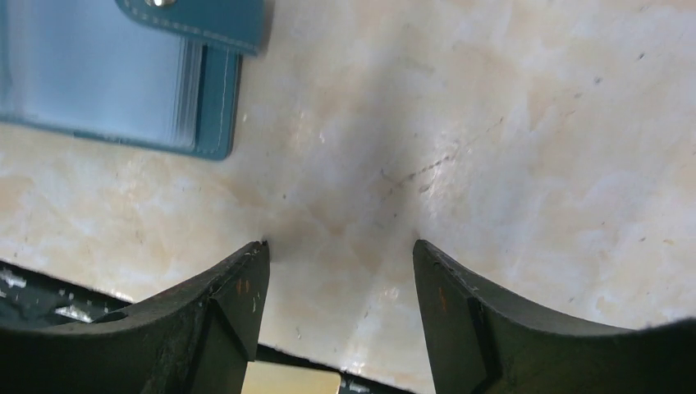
Pixel column 600, row 288 or pixel column 206, row 304: which one is nearer the camera?
Answer: Checking pixel column 600, row 288 against pixel column 206, row 304, the one with less depth is pixel column 206, row 304.
Estimate, in the real 3D scene, the distance from pixel column 385, row 54 to pixel column 600, row 288. No need to be exact.
Answer: The distance separating pixel column 385, row 54 and pixel column 600, row 288 is roughly 14 centimetres.
How far away does pixel column 643, row 47 sit from the point where this was shot? No need to be exact.
Answer: Relative to the camera, pixel column 643, row 47 sits at a depth of 13 centimetres.
how far away is pixel column 82, row 189 from the camera in this shot
No need to be exact.
Answer: Pixel column 82, row 189 is at a depth of 15 centimetres.
Any idea how far pixel column 643, row 47 is from pixel column 206, row 304? No need to be exact.
Answer: A string stretched from pixel column 643, row 47 to pixel column 206, row 304 would measure 18 centimetres.
How far is pixel column 188, row 182 from where the picture was taken? No need to be exact.
Answer: The distance between the lens and pixel column 188, row 182 is 15 centimetres.
